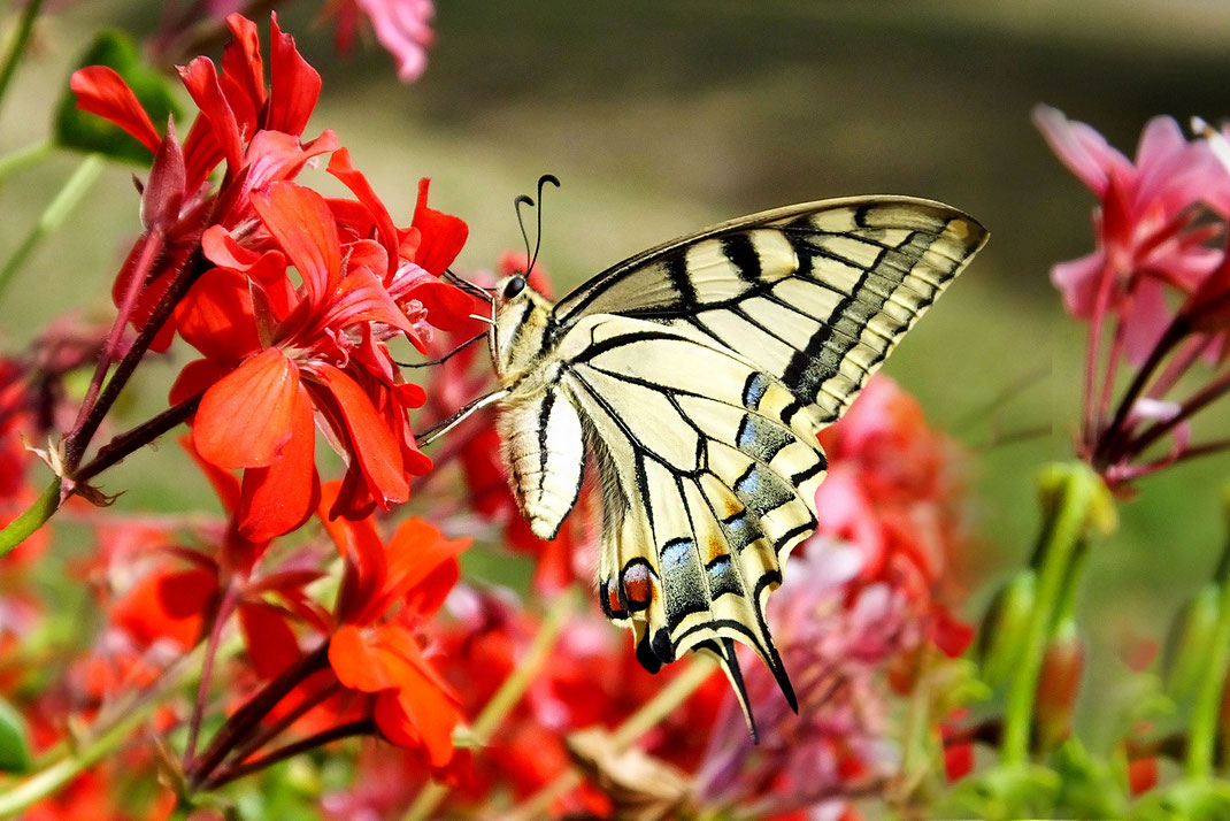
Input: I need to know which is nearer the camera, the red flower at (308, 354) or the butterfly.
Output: the red flower
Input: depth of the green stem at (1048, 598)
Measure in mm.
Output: 183 mm
